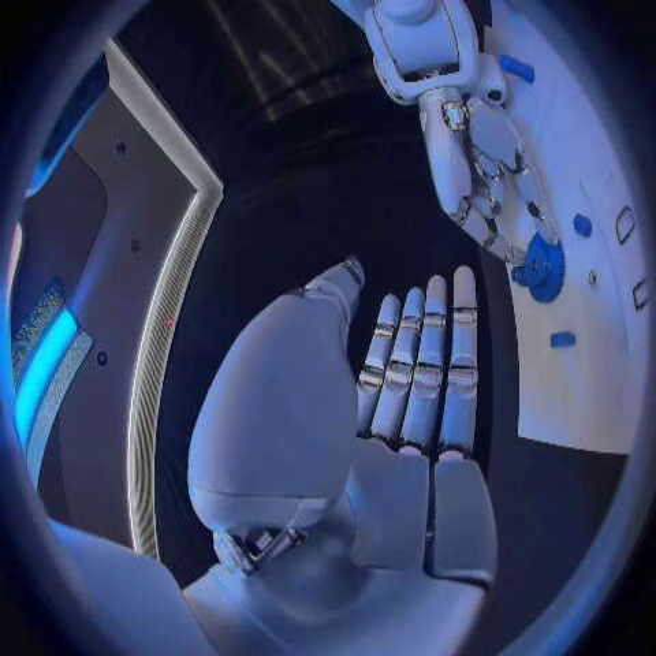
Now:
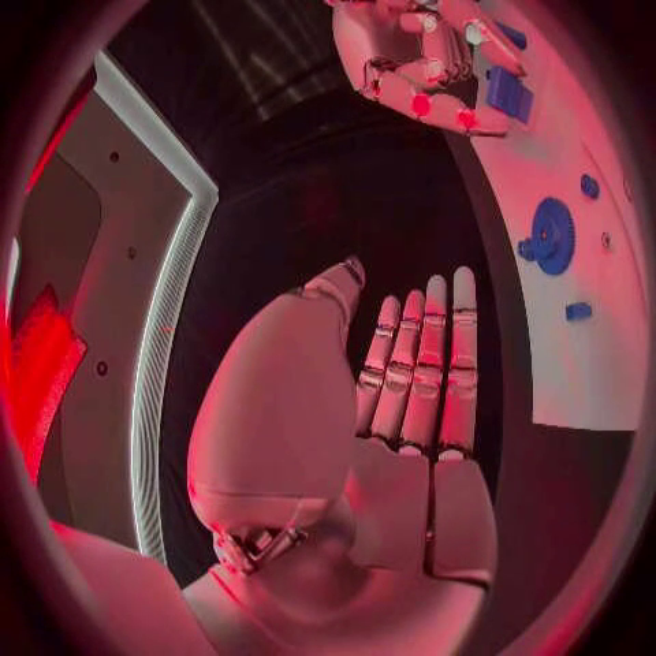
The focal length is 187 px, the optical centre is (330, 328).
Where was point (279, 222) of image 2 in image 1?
[283, 224]
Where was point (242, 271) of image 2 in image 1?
[245, 270]
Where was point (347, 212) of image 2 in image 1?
[351, 219]
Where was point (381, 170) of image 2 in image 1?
[386, 178]
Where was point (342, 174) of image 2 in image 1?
[347, 180]
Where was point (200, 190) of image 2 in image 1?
[205, 186]
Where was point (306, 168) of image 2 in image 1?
[312, 172]
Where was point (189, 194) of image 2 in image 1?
[194, 190]
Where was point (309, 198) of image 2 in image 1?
[314, 203]
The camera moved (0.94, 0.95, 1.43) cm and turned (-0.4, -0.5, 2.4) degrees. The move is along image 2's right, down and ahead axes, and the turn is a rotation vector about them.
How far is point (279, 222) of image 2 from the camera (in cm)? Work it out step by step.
Same point in image 1: (283, 224)
Lens distortion: too large to triangulate
Depth ≈ 91.3 cm
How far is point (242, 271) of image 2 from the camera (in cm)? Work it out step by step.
Same point in image 1: (245, 270)
Lens distortion: too large to triangulate
Depth ≈ 89.3 cm
